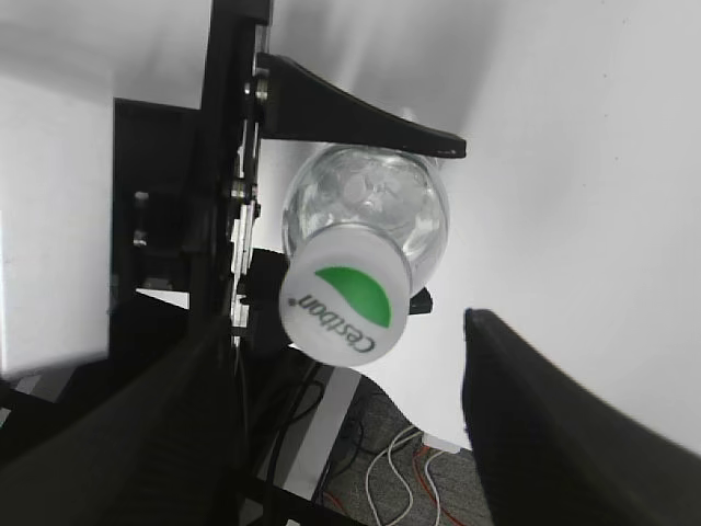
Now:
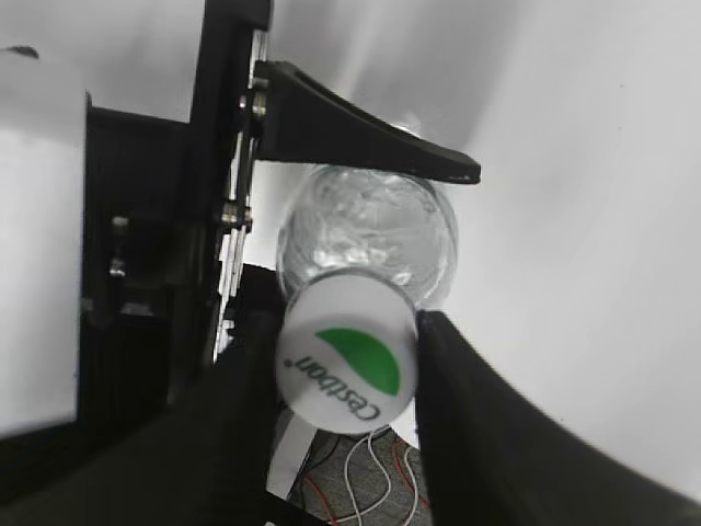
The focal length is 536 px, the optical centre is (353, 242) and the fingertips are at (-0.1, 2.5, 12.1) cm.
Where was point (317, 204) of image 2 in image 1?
[317, 181]
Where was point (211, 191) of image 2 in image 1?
[221, 172]
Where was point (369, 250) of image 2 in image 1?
[365, 213]
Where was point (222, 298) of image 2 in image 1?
[235, 276]
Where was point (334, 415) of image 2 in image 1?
[334, 350]
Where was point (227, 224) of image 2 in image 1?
[236, 198]
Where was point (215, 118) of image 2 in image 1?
[222, 104]
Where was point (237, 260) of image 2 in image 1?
[246, 238]
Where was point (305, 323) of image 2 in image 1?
[306, 266]
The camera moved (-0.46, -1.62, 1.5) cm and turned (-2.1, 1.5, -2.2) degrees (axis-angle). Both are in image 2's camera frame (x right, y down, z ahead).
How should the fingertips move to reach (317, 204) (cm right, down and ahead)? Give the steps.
Same point in image 1: (317, 181)
Lens distortion: small
Without the rotation = (317, 181) rotated by (2.1, -1.5, 2.2) degrees = (305, 159)
Parallax in y = 159 - 204 = -45 px
Pixels from centre = 159 - 242 = -83 px
Depth = (focal length · move down - pixels from centre · move ahead) / parallax = (536 · (-1.62) - (-83) · 1.5) / (-45) = (-868.32 - (-124.5)) / (-45) = -743.82 / (-45) = 16.5 cm
Right of the camera = (x - centre x) · depth / focal length = (317 - 353) · 16.5 / 536 = -1.1 cm
Down from the camera = (y - centre y) · depth / focal length = (204 - 242) · 16.5 / 536 = -1.2 cm
From the fingertips = (right, down, depth) - fingertips = (-1.1, -1.2, 16.5) - (-0.1, 2.5, 12.1) = (-1.0, -3.7, 4.4) cm
If I closed now, would that point be between the fingertips? no
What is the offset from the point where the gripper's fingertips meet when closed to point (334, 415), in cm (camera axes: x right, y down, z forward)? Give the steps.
Same point in image 1: (334, 350)
Lens distortion: small
Without the rotation = (334, 350) rotated by (2.1, -1.5, 2.2) degrees = (316, 329)
Parallax in y = 329 - 415 = -86 px
Pixels from centre = 329 - 242 = 87 px
Depth = (focal length · move down - pixels from centre · move ahead) / parallax = (536 · (-1.62) - 87 · 1.5) / (-86) = (-868.32 - 130.5) / (-86) = -998.82 / (-86) = 11.6 cm
Right of the camera = (x - centre x) · depth / focal length = (334 - 353) · 11.6 / 536 = -0.4 cm
Down from the camera = (y - centre y) · depth / focal length = (415 - 242) · 11.6 / 536 = 3.7 cm
From the fingertips = (right, down, depth) - fingertips = (-0.4, 3.7, 11.6) - (-0.1, 2.5, 12.1) = (-0.3, 1.2, -0.5) cm
If I closed now, would that point be between the fingertips? yes
